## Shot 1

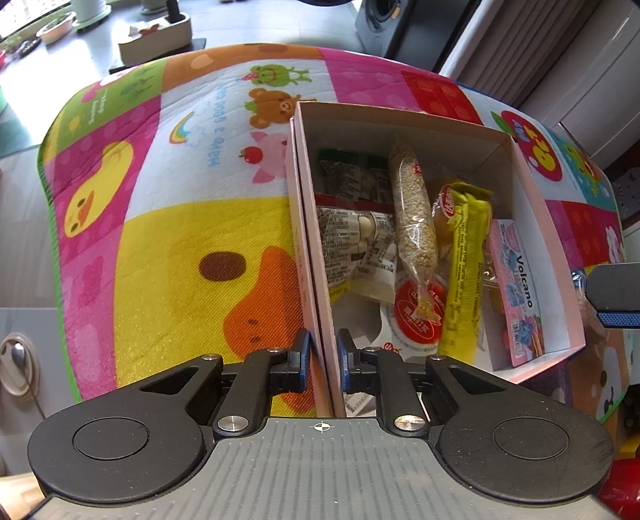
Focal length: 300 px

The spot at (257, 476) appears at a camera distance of 45 mm.
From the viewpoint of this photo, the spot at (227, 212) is 206 mm away.
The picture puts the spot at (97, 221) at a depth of 188 mm.
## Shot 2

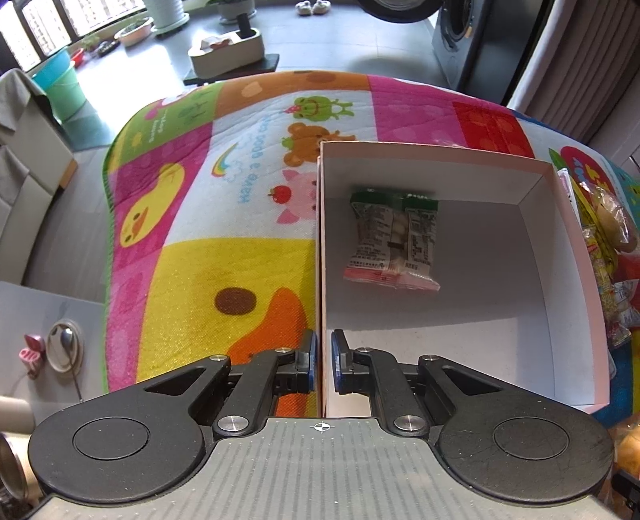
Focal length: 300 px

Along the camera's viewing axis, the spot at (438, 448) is 52 mm out.
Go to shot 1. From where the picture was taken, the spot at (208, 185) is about 209 mm away.
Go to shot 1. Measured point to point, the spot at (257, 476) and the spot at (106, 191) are 256 mm apart.
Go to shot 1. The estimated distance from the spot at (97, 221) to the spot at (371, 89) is 297 mm.
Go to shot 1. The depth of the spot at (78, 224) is 185 mm.
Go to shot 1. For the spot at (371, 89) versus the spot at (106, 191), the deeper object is the spot at (371, 89).
